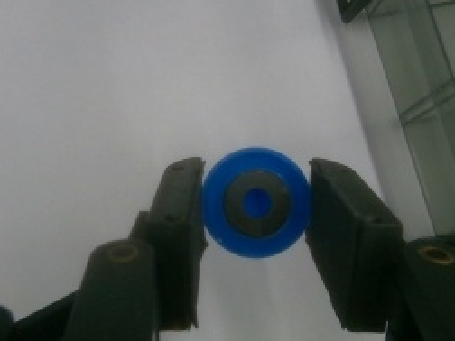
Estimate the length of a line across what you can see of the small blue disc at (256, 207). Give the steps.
True size ~ 2.5 cm
Endpoints: (256, 148), (256, 257)
Size in pixels = 257 - 148 = 109 px
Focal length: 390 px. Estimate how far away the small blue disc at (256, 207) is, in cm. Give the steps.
Depth = focal length * true size / size in pixels = 390 * 2.5 / 109 = 8.9 cm
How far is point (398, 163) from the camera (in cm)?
15.8
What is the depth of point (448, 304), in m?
0.054
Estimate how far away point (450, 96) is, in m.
0.121
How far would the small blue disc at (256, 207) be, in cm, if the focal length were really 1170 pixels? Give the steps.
Depth = focal length * true size / size in pixels = 1170 * 2.5 / 109 = 26.8 cm
